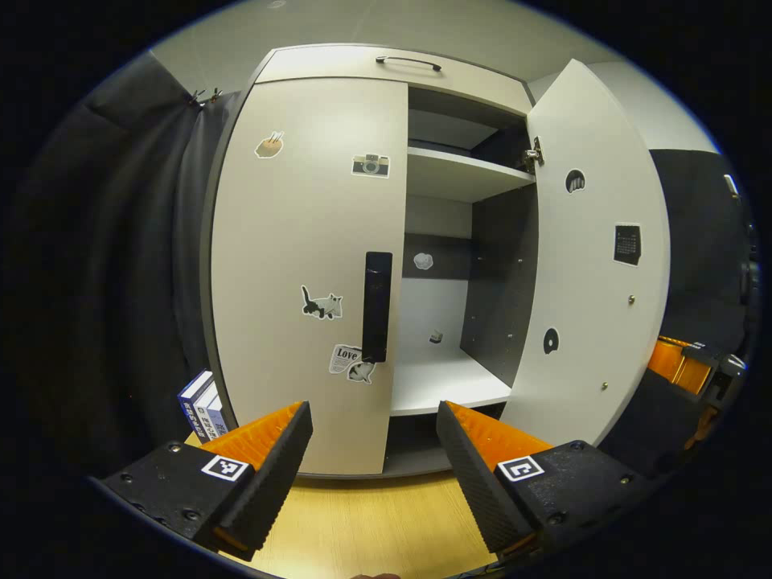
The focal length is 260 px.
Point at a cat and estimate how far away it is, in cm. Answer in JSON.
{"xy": [321, 303], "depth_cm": 29.6}
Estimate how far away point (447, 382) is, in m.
0.463
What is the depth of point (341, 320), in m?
0.302
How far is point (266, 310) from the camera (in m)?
0.288
